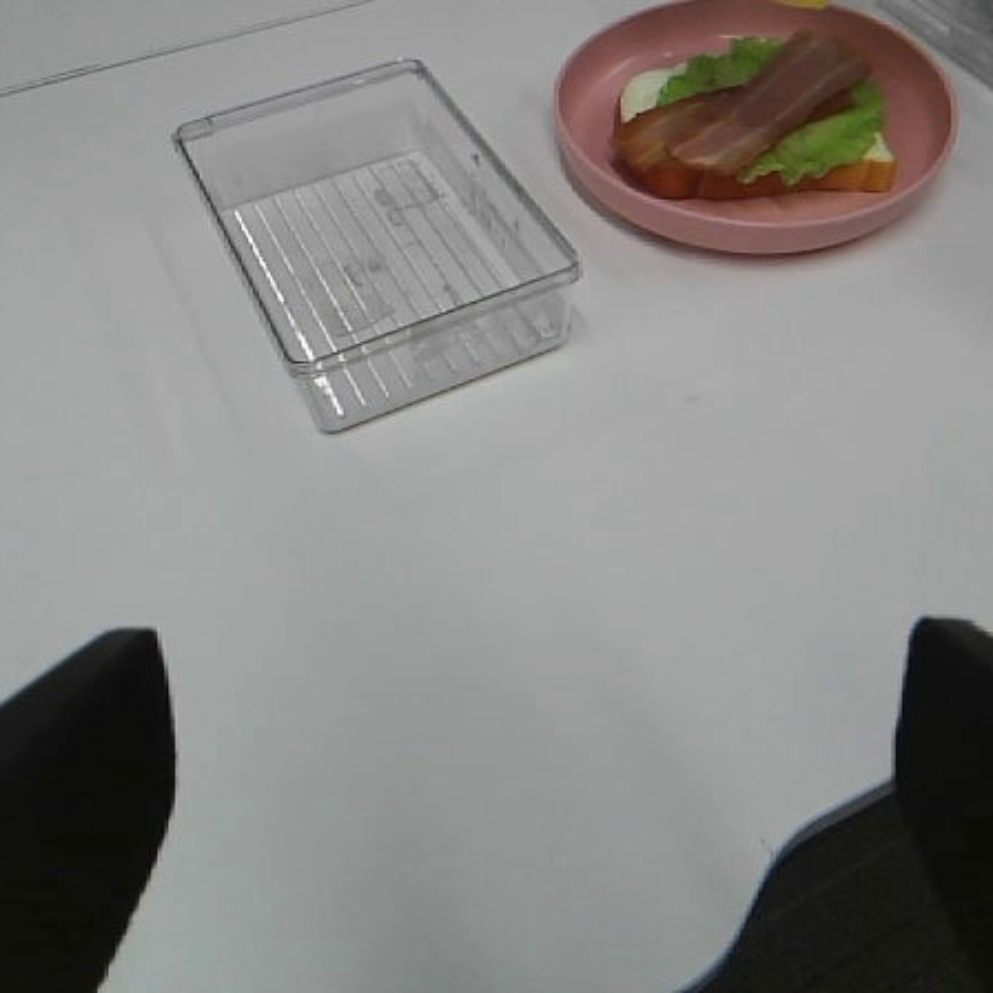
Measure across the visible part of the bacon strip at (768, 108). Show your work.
Real size ≈ 3.3 cm
Edge pixels: (750, 84), (787, 134)
Size in pixels = √((787 - 750)² + (134 - 84)²) = 62 px
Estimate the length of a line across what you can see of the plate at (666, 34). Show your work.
Real size ≈ 20.1 cm
Edge pixels: (557, 103), (949, 148)
Size in pixels = √((949 - 557)² + (148 - 103)²) = 395 px
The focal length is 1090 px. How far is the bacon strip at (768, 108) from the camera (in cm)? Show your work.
Distance from the camera = focal length · real size / size in pixels = 1090 · 3.3 / 62 = 58.0 cm
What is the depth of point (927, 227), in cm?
54.6
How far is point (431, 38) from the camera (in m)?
0.680
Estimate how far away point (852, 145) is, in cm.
54.7
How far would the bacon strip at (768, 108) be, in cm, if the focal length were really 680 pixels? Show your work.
Distance from the camera = focal length · real size / size in pixels = 680 · 3.3 / 62 = 36.2 cm
